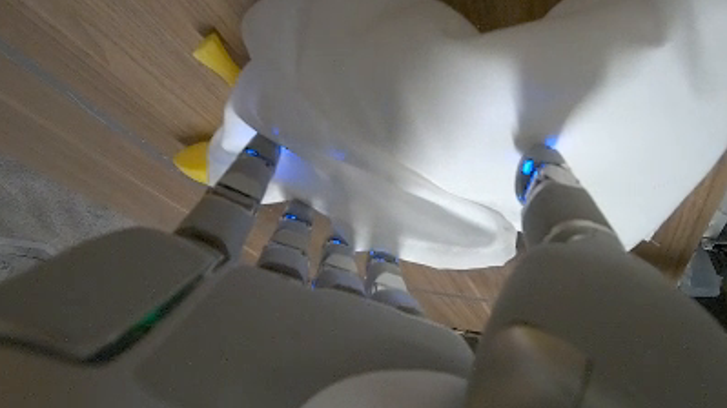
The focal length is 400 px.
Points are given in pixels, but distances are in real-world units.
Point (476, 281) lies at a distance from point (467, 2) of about 377 mm.
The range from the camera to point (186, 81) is 292 mm.
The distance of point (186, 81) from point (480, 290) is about 400 mm.
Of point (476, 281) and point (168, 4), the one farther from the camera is point (476, 281).
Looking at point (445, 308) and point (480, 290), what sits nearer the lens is point (480, 290).
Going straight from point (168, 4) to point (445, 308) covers 537 mm.
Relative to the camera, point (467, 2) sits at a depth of 170 mm.
